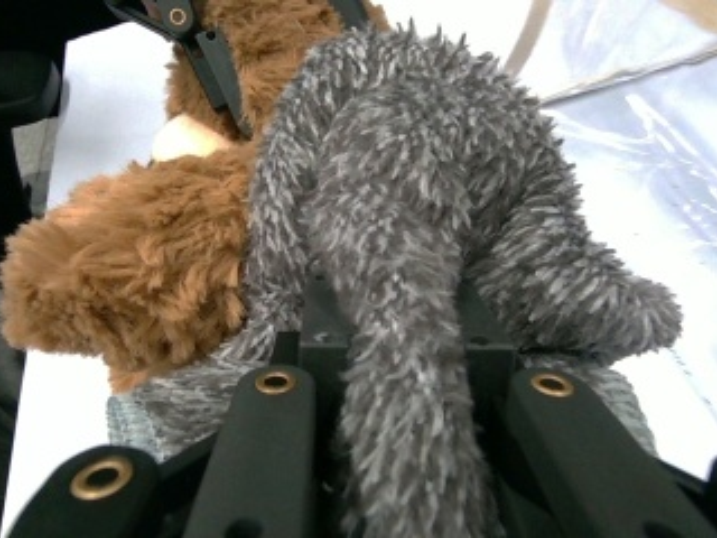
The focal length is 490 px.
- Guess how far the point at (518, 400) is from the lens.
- approx. 0.069 m
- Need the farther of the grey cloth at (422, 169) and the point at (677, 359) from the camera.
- the point at (677, 359)
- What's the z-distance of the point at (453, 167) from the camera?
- approx. 0.094 m
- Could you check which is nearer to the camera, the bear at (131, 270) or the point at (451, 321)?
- the point at (451, 321)
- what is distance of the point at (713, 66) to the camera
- approx. 0.355 m
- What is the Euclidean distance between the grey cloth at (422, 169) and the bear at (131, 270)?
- approx. 0.092 m
